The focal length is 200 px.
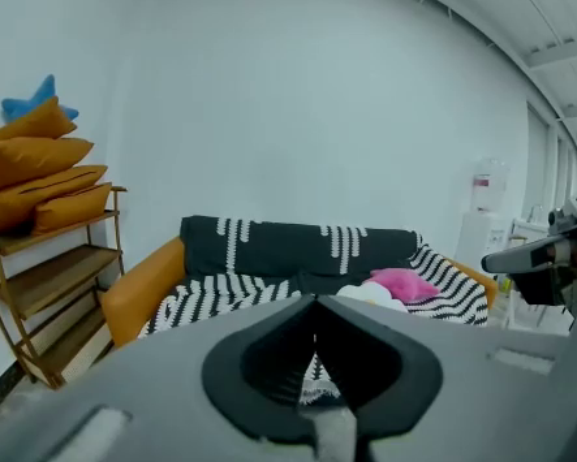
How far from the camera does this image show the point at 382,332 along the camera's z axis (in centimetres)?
6.9

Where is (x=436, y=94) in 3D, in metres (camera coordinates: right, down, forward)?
(1.120, -1.017, 1.018)

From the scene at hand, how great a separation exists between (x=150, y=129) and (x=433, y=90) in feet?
6.37

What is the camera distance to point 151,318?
0.64 m

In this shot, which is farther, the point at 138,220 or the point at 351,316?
the point at 138,220

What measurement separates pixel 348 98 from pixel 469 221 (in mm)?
1449

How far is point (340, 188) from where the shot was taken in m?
1.13

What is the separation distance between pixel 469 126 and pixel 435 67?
0.60m

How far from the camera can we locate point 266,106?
3.138ft

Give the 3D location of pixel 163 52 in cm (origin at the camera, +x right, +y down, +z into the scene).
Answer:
(-78.2, -100.9, 78.5)

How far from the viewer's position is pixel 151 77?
824 millimetres

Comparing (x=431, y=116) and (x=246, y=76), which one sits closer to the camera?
(x=246, y=76)

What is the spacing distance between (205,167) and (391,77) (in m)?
1.33

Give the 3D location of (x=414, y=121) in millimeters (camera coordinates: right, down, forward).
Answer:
(873, -746, 1062)

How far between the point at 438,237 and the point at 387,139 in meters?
0.91

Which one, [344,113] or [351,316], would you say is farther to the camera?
[344,113]

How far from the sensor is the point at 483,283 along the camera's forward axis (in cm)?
76.0

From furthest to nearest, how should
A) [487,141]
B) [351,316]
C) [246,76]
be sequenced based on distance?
[487,141]
[246,76]
[351,316]

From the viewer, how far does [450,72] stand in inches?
38.21

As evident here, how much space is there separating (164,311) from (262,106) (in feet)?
3.54

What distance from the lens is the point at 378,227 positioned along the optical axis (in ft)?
4.06

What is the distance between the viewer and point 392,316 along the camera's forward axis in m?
0.08

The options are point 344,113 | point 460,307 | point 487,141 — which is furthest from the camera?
point 487,141
